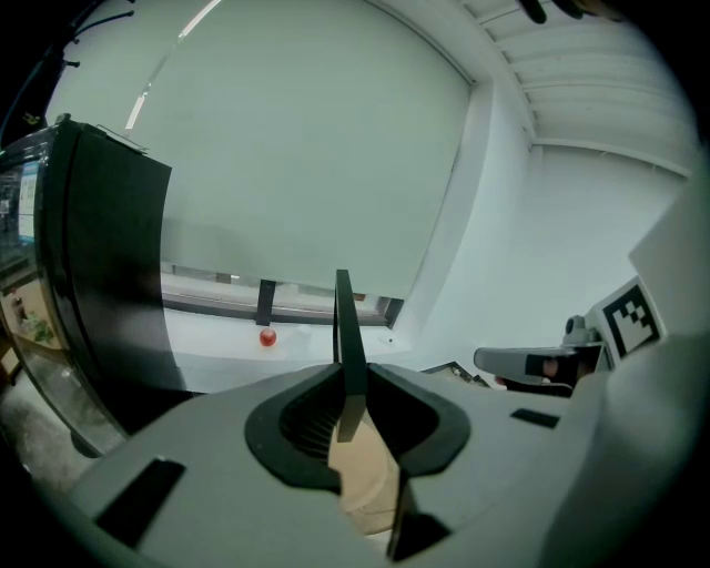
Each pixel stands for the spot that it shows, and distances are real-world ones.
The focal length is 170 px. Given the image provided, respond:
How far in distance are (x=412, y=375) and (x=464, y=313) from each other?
55.23 inches

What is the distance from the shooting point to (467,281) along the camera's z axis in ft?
3.391

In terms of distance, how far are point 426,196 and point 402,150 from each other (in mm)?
302

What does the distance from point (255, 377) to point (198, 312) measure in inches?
18.42

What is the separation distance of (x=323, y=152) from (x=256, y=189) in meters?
0.314

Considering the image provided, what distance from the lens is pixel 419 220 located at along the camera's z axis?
0.924 meters

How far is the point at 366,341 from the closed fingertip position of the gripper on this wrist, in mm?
959

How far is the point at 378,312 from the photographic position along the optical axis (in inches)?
53.33

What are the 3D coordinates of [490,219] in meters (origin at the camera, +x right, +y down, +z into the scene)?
(0.944, -0.440, 0.919)

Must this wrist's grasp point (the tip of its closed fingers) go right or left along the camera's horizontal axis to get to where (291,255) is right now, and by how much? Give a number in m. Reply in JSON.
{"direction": "left", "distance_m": 0.283}

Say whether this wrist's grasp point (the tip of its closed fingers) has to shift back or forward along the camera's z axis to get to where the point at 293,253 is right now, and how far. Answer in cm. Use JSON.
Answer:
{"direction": "forward", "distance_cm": 60.4}

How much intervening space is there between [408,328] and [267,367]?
2.922ft

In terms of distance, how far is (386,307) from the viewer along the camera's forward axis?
1.297 m

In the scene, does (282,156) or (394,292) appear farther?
(394,292)

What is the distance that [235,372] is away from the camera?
593mm

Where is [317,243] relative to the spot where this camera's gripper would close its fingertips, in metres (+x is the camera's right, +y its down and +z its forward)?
(-0.169, -0.234, 0.632)

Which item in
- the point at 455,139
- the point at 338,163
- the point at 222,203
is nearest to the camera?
the point at 222,203

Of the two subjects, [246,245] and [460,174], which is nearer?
[246,245]

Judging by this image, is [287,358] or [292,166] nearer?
[292,166]

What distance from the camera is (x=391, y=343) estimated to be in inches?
42.02

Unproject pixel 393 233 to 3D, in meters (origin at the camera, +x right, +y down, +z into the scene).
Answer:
(0.219, -0.272, 0.884)

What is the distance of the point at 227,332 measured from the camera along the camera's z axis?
681mm

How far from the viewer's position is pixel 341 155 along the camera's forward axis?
0.629 m

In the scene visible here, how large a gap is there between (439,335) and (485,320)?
783mm

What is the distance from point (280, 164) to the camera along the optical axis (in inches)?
21.83

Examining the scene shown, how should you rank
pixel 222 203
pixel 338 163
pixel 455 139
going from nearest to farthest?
1. pixel 222 203
2. pixel 338 163
3. pixel 455 139

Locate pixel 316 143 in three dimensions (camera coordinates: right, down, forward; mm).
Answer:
(-151, -581, 571)
